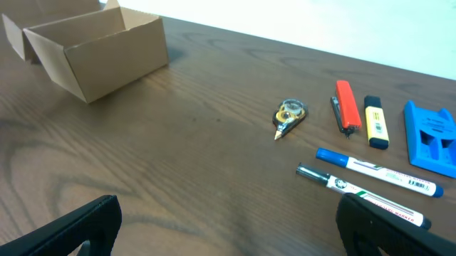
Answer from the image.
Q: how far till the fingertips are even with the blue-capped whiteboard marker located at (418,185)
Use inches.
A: Around 5.6 in to go.
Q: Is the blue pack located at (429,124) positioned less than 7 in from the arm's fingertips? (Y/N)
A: N
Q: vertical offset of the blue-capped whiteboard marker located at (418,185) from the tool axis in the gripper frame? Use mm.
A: It's 100 mm down in the gripper's frame.
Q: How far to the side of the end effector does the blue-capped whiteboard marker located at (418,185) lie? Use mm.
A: About 222 mm right.
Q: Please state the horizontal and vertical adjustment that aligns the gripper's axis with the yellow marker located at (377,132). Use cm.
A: Move the gripper 21.6 cm right and 7.3 cm down.
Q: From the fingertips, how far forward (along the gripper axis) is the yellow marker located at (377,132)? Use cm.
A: Around 22.6 cm to go.
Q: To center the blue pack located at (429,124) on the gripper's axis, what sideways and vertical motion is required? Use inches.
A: The sideways and vertical offset from the gripper's axis to the blue pack located at (429,124) is 11.3 in right and 2.4 in down.
